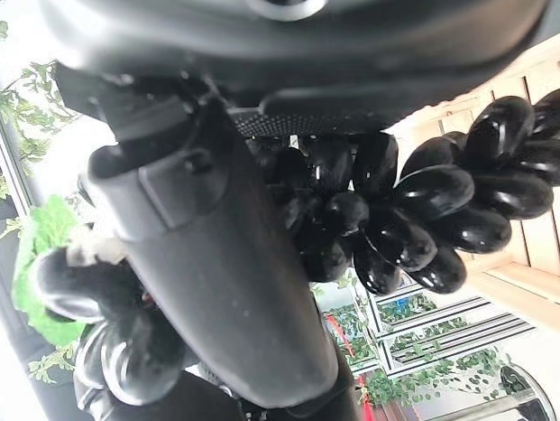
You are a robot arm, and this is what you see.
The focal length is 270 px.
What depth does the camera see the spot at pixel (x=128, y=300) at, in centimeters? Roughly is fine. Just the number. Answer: 8
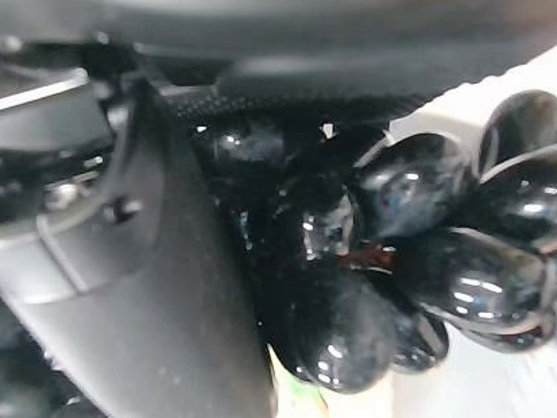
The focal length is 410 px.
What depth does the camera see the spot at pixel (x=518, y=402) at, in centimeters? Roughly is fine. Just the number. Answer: 46
